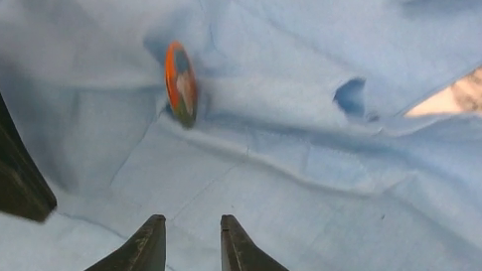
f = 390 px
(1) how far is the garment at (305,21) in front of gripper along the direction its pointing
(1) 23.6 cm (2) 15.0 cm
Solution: 2
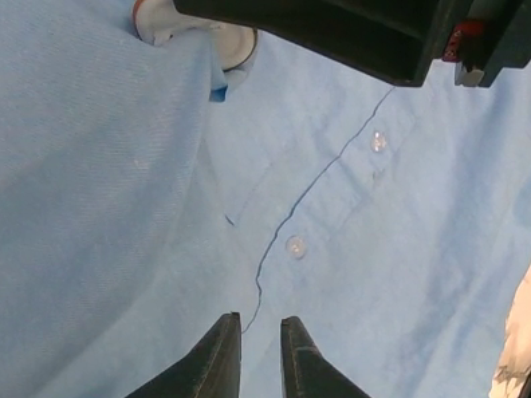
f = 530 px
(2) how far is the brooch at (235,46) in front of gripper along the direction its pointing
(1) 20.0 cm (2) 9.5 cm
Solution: 2
